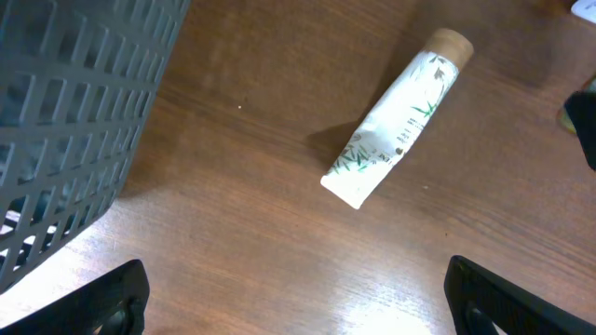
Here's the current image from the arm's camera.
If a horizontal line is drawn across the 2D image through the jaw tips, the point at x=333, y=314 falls below it.
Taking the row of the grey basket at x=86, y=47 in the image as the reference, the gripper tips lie below it.
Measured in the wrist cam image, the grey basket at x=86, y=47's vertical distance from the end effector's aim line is 2.3 in up.
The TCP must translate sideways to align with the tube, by 3.8 in to the right.
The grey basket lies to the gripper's left.
